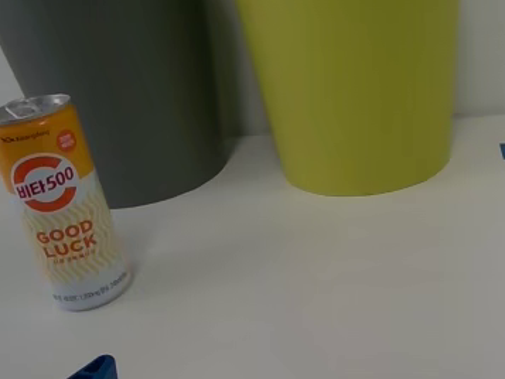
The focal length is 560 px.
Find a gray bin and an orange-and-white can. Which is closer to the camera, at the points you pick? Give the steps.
Gray bin: pixel (119, 78), depth ≈ 45.0 cm
Orange-and-white can: pixel (57, 202), depth ≈ 33.2 cm
Comparison: 33.2 < 45.0
Answer: orange-and-white can
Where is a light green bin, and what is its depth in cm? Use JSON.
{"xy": [348, 27], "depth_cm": 39.4}
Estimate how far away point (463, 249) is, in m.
0.373
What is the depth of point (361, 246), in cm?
39.4
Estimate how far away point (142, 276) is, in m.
0.397
